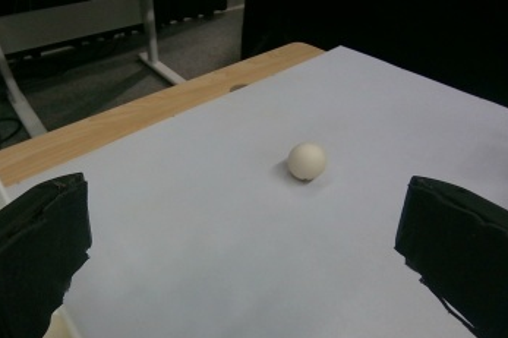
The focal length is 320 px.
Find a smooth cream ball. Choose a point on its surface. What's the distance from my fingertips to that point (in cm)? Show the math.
Where the fingertips would meet: pixel (242, 194), depth ~ 11.2 cm
Smooth cream ball: pixel (308, 154), depth ~ 32.3 cm
Forward = object depth - fingertip depth = 32.3 - 11.2 = 21.1 cm
Right of the fingertips ~ 8.7 cm
Down from the fingertips ~ -2.8 cm
Total distance = sqrt(forward**2 + right**2 + down**2) = sqrt(21.1**2 + 8.7**2 + (-2.8)**2) = 23.0 cm
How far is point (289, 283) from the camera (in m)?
0.259
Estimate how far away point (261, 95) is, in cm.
47.1
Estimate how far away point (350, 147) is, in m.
0.391
